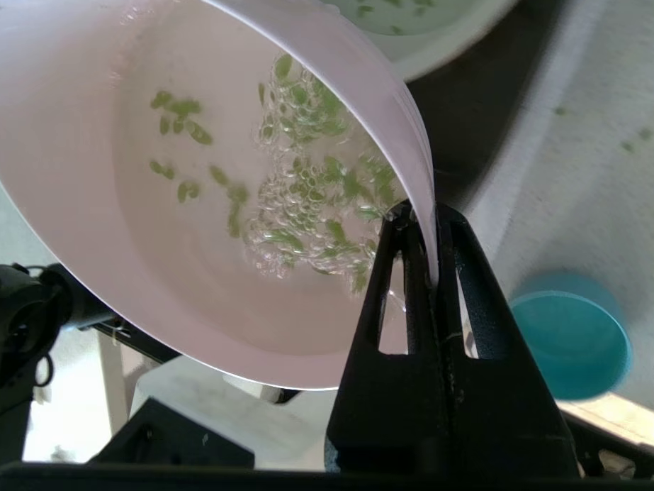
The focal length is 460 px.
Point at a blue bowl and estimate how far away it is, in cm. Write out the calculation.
Location: (567, 314)
Endpoints: (547, 274), (606, 392)
Apparent span = sqrt((606 - 547)**2 + (392 - 274)**2) = 132 px
Actual span ~ 11.2 cm
Depth = focal length * actual span / apparent span = 460 * 11.2 / 132 = 39.0 cm
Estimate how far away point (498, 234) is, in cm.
42.9
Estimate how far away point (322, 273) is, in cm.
16.6
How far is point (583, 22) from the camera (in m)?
0.336
